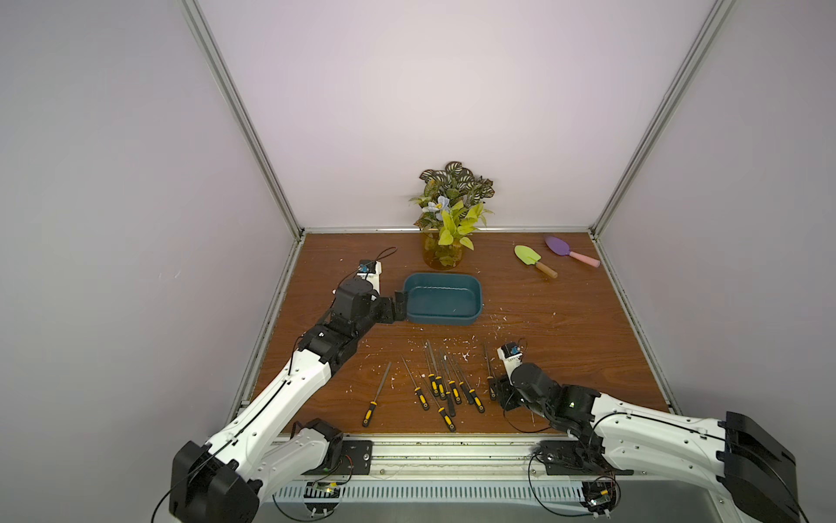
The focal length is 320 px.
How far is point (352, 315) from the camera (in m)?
0.581
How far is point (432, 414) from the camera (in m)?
0.816
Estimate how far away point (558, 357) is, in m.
0.961
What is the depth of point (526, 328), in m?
0.971
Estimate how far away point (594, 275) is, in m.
1.110
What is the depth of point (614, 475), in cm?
71.5
